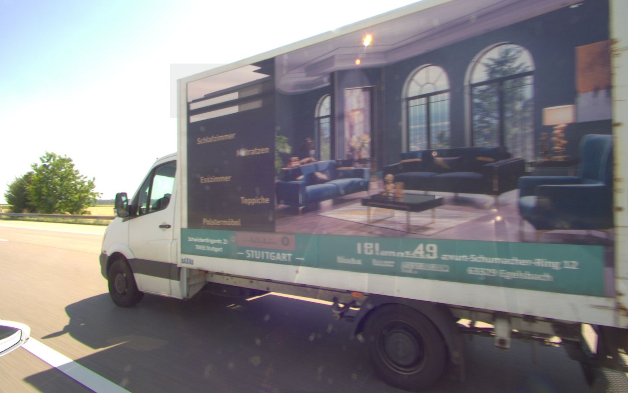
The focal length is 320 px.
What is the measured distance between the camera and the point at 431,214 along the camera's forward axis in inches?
94.8

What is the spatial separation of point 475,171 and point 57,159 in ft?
161

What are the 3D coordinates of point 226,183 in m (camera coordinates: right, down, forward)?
(-1.03, -0.21, 3.75)

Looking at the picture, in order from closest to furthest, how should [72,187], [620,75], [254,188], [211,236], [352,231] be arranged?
1. [620,75]
2. [352,231]
3. [254,188]
4. [211,236]
5. [72,187]

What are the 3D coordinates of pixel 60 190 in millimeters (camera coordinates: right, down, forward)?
(-30011, -1313, 37909)

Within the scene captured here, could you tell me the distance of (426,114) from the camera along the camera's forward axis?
2.43 meters

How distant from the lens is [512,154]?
2152mm

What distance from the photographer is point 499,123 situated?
2.20m

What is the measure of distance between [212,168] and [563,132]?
3.67 meters

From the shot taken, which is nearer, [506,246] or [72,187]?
[506,246]

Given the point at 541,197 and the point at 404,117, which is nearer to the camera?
the point at 541,197

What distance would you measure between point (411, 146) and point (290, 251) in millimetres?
1415

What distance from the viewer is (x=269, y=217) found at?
3.19m

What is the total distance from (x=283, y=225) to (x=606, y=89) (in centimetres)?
251

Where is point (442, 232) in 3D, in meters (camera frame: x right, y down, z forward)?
(0.94, 0.21, 2.35)

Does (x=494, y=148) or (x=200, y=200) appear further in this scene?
(x=200, y=200)

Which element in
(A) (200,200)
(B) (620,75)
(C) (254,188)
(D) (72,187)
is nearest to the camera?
(B) (620,75)

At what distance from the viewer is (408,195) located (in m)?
2.49

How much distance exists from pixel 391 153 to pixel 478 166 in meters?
0.63

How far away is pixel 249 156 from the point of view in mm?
3339

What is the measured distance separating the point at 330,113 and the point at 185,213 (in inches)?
96.5

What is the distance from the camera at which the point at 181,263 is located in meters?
4.08

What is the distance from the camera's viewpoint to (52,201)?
3800 cm
